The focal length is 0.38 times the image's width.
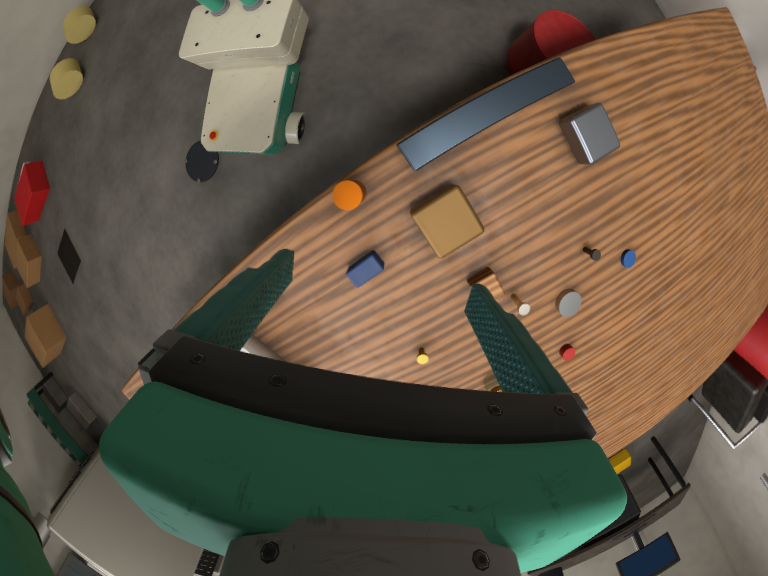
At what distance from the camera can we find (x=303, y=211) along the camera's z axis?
1.604 ft

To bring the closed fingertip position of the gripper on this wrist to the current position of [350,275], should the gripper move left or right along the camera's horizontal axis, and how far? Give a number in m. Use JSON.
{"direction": "left", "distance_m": 0.055}

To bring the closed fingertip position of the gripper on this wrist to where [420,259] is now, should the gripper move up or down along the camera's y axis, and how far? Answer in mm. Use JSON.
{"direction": "up", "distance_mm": 45}

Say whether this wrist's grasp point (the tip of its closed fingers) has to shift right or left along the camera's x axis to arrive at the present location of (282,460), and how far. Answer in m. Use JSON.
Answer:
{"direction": "left", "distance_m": 0.018}

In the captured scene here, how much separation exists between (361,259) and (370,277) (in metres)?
0.034

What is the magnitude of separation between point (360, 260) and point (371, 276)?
3.3cm

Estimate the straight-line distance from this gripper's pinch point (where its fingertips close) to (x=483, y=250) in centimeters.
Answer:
34.7

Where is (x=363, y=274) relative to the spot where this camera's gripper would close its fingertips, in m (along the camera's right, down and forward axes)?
(-0.033, -0.018, 0.281)

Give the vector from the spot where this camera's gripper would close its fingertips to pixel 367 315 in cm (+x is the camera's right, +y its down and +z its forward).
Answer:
(-3.0, 5.7, 34.9)

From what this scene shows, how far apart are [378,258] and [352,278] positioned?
0.180 feet

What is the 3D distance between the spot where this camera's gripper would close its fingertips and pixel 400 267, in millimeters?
314

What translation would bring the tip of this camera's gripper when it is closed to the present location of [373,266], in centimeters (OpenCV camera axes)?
(-1.6, -3.1, 27.5)

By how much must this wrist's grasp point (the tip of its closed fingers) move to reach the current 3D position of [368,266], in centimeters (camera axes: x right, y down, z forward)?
(-2.4, -3.1, 27.6)

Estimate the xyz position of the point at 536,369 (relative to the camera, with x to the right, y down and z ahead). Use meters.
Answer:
(0.067, 0.036, 0.114)

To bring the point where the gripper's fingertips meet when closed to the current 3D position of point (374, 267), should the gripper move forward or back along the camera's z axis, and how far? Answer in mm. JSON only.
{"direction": "forward", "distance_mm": 276}

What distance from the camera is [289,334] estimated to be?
0.582 metres

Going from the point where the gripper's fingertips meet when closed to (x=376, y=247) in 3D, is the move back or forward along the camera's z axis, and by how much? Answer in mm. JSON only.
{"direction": "forward", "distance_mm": 299}

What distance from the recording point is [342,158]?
1200 mm

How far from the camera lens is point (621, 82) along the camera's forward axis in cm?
34.8

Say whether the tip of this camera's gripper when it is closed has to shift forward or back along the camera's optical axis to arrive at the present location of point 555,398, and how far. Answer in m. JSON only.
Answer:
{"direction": "back", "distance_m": 0.128}
